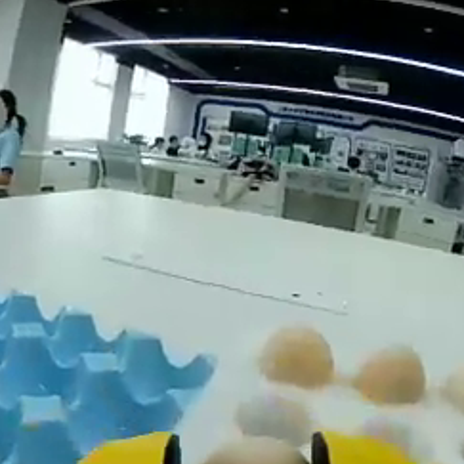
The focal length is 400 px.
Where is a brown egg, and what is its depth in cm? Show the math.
Location: (298, 358)
Opposite edges: (260, 357), (331, 357)
Size in the image = 331 - 260 = 71 px
Physical size: about 3.8 cm
Distance = focal length * physical size / size in the image = 400 * 3.8 / 71 = 21.4 cm
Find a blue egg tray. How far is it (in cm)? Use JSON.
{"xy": [0, 390], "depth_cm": 14.6}
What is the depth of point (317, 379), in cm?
20.1
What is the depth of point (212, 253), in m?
0.58
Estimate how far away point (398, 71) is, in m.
4.54
